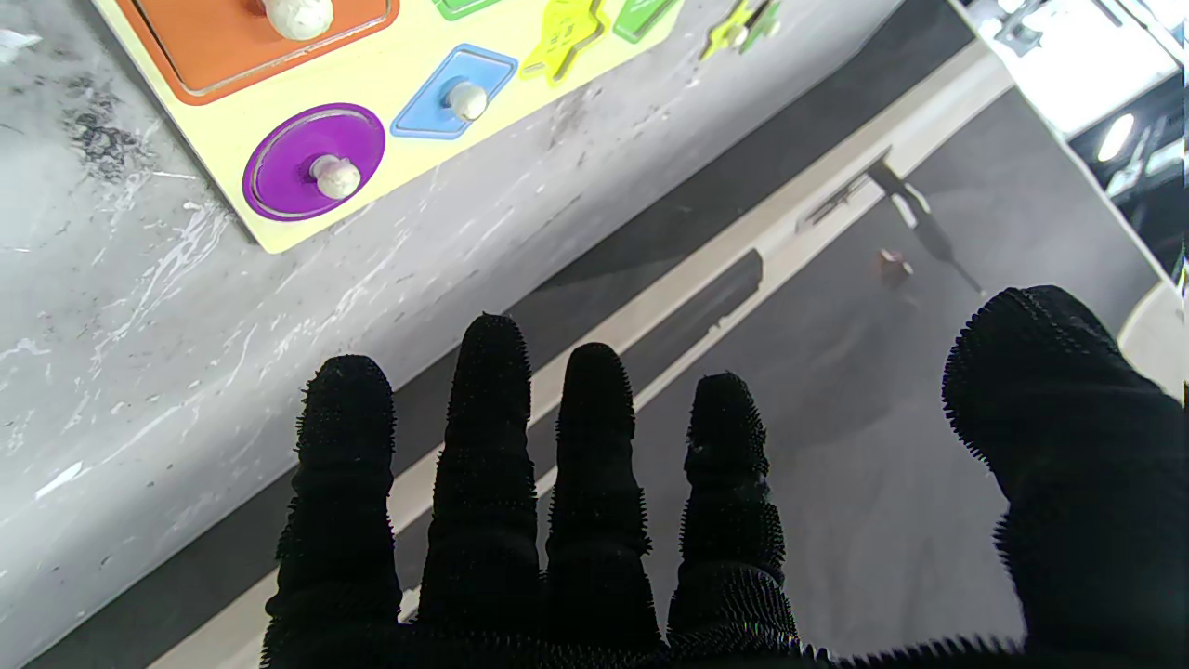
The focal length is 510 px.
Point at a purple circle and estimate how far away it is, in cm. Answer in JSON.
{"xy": [332, 128], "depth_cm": 15.7}
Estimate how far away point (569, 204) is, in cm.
40.6
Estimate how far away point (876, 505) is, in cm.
60.5
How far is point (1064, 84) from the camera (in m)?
2.661
